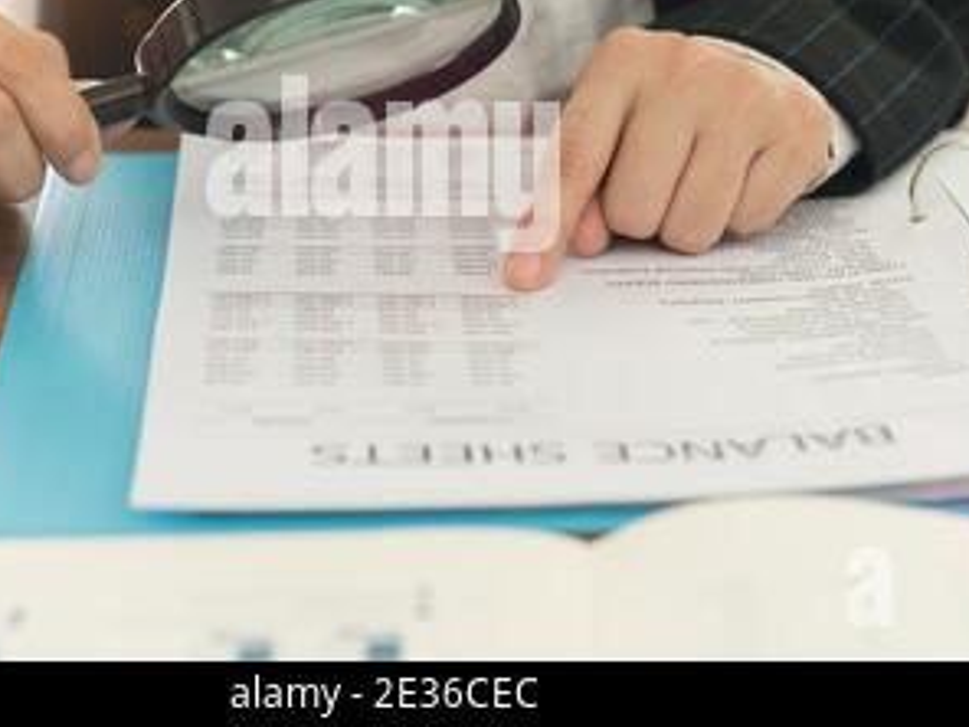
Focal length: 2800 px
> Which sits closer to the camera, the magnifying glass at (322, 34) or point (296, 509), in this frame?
point (296, 509)
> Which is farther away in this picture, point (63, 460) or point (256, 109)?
point (256, 109)
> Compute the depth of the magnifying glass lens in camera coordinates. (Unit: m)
0.802
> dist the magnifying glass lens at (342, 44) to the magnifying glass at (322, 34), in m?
0.011
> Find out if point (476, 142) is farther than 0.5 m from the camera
Yes.
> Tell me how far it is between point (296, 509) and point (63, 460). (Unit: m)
0.066
